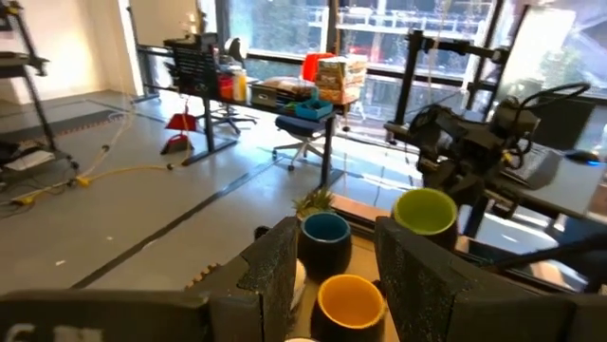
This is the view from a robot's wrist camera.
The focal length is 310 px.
You're trying to reach the green mug @ (424, 210). Move left or right? -> right
How far to go forward till I'm level with the green mug @ (424, 210), in mm? -> about 314 millimetres
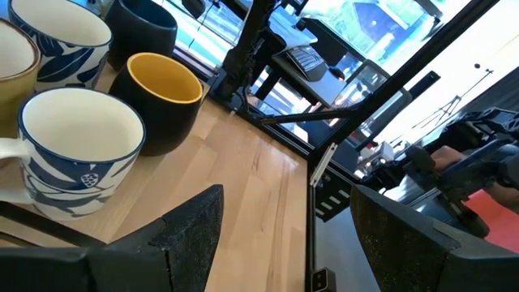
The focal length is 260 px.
You're trying to reach the handle @ (13, 148). Move left or right? -> left
How far to go forward till I'm level with the blue-patterned mug @ (76, 146), in mm? -> about 96 millimetres
